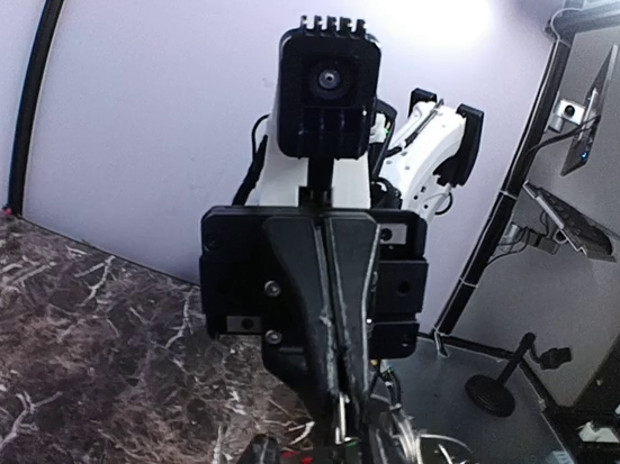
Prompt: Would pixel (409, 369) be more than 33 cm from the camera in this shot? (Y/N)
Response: Y

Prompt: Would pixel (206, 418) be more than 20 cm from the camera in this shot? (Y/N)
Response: Y

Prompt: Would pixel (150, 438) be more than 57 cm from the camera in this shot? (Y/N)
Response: N

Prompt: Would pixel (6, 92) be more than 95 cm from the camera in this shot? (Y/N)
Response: N

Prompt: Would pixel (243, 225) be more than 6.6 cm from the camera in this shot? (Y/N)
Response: Y

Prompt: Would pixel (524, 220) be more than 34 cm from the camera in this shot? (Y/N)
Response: Y

